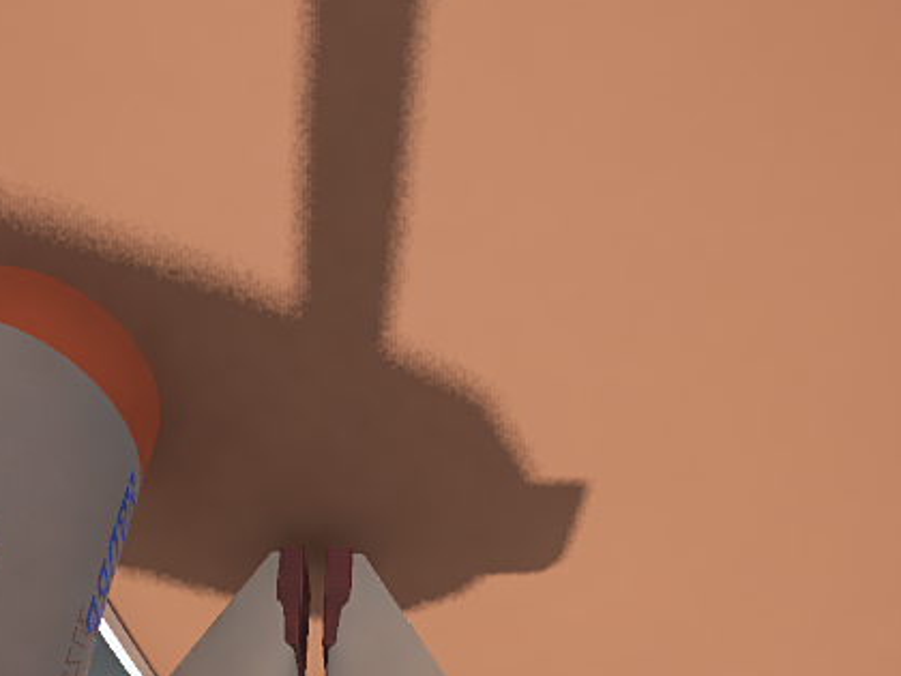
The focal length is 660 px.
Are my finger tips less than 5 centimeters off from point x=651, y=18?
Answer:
No
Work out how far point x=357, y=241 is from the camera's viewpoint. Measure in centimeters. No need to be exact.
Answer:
9 centimeters
